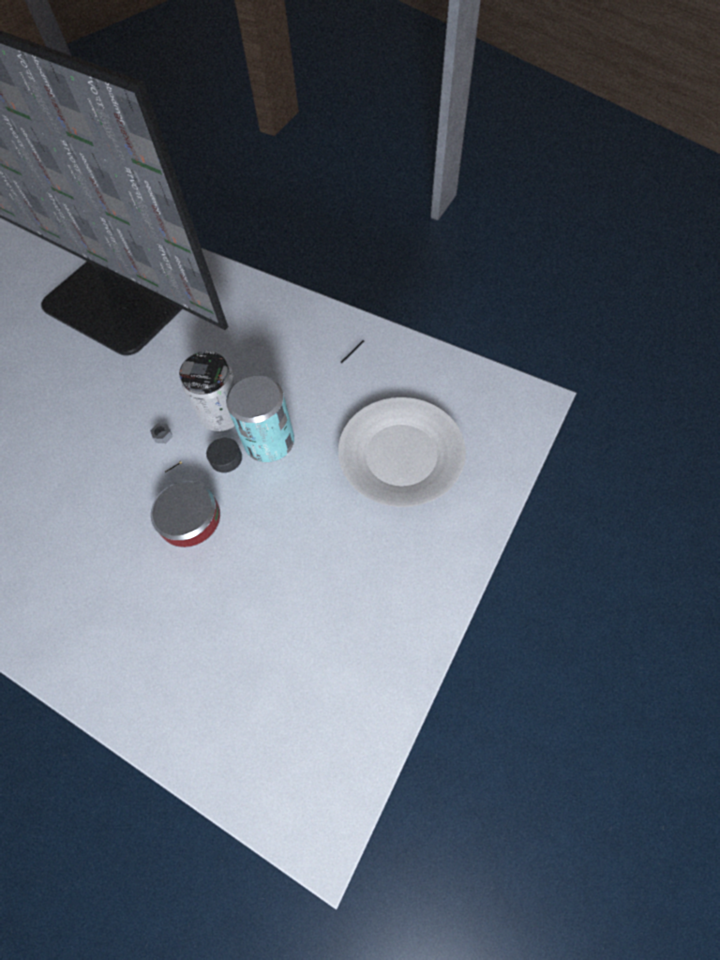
[request] will need to grip the can at pixel (261,418), how wide is it
(in metres) Just the number.
[reply] 0.070
[request] Could you tell me whether the plate would fit into a gap 0.4 m wide? Yes or no?
[reply] Yes
[request] Let me know the depth of the monitor. (in metres) Just the number.
[reply] 0.714
[request] Whats the length of the can at pixel (261,418)
(in metres) Just the number.
[reply] 0.123
